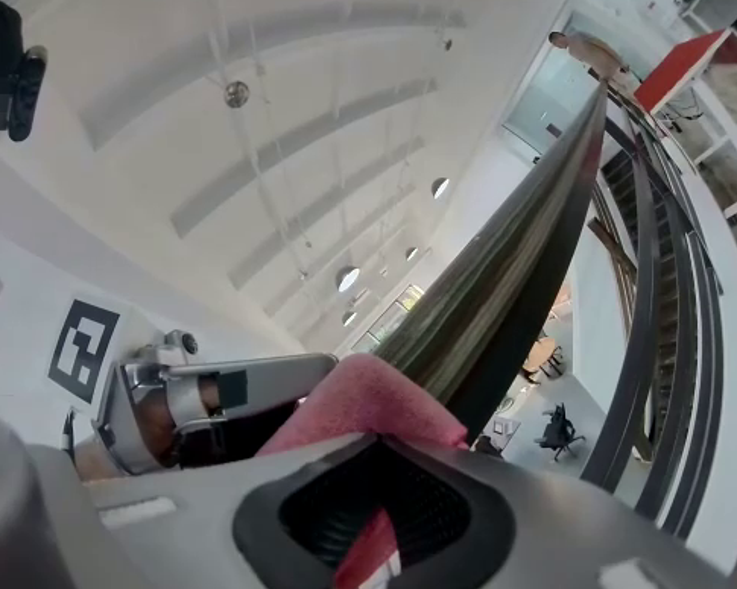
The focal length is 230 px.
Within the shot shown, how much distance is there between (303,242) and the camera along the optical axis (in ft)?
12.97

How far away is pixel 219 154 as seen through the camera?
2031 mm

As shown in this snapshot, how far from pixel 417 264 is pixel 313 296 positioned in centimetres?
338.1

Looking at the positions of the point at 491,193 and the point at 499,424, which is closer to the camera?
the point at 499,424

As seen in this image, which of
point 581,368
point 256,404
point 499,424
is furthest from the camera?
point 499,424

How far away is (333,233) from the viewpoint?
4415mm

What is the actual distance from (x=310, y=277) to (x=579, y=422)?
17.838ft

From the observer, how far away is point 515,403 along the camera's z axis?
13.185 feet

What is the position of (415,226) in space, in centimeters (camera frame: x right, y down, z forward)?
(136.7, -201.0, 665.3)

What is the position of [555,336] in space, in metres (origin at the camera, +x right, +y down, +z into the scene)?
(4.552, 0.901, 4.556)

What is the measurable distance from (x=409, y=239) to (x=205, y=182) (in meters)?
5.46

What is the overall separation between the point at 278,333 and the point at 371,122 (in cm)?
429.1

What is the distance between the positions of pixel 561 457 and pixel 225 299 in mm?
5575

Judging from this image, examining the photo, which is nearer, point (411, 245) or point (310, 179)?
point (310, 179)

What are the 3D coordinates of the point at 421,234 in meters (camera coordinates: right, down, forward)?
(1.548, -1.790, 6.656)

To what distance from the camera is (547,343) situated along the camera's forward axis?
375.8cm

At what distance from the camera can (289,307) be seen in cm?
485.4

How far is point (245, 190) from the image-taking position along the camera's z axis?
8.365 ft

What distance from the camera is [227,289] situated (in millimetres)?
3200

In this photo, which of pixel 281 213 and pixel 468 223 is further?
pixel 468 223

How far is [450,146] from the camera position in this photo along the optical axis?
179.74 inches

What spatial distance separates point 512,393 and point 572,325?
7.088 ft

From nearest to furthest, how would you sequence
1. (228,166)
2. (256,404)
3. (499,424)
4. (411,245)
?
(256,404), (228,166), (499,424), (411,245)
